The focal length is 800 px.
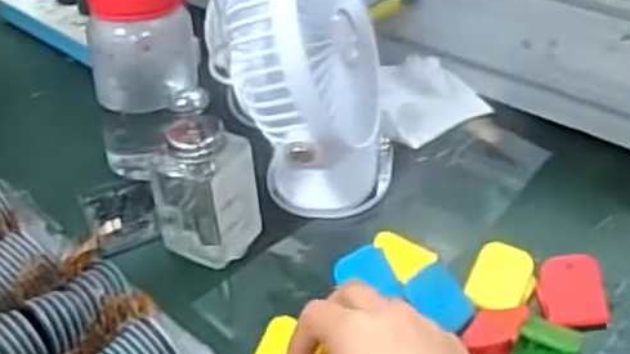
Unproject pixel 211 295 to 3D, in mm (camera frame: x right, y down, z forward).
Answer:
(-68, 78, 544)

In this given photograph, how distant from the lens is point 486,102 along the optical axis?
2.115 feet

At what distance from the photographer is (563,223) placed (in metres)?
0.55

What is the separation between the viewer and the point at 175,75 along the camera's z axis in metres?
0.62

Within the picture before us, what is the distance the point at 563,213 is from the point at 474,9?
17.1cm

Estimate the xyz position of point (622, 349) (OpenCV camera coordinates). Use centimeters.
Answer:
(18.3, 10.2, 47.6)

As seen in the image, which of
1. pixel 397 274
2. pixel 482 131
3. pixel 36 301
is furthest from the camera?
pixel 482 131

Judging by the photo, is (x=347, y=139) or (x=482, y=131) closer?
(x=347, y=139)

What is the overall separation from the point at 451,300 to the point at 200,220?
0.18m

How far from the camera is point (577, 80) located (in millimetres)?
578

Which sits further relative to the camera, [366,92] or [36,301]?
[366,92]

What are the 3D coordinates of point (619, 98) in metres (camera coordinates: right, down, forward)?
(0.218, -0.056, 0.562)

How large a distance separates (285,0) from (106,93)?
0.21 meters

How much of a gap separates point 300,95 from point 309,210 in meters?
0.14

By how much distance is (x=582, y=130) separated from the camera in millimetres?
598

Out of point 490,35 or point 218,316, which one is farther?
point 490,35

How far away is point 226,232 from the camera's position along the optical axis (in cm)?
53.6

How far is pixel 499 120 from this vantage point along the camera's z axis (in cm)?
63.6

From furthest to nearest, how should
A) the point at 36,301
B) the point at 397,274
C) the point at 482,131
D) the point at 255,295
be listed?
the point at 482,131 → the point at 255,295 → the point at 397,274 → the point at 36,301

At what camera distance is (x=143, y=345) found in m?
0.45

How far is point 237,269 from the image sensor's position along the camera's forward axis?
1.835 feet

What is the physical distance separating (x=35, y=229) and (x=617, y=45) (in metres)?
0.41

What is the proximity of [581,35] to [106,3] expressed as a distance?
0.34 metres
